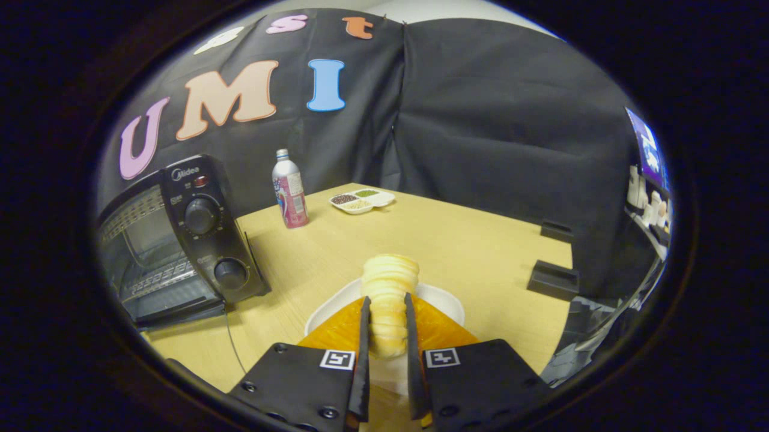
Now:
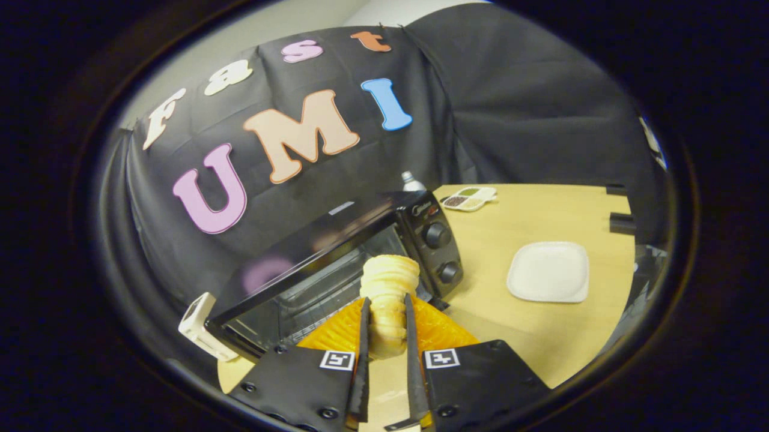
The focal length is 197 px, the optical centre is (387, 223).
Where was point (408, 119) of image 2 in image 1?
[340, 104]
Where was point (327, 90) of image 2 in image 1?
[273, 60]
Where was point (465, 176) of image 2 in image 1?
[386, 181]
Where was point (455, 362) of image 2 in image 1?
on the gripper
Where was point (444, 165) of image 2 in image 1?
[361, 162]
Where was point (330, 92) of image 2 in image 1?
[274, 63]
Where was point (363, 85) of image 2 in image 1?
[311, 62]
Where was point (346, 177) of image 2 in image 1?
[244, 150]
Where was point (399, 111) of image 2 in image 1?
[333, 95]
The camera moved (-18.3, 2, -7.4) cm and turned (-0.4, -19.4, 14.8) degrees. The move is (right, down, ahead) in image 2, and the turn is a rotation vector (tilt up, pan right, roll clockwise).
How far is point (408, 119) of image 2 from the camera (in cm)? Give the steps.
Same point in image 1: (340, 104)
Lens distortion: too large to triangulate
Estimated depth ≈ 73.5 cm
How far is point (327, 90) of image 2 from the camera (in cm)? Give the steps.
Same point in image 1: (273, 60)
Lens distortion: too large to triangulate
Estimated depth ≈ 53.3 cm
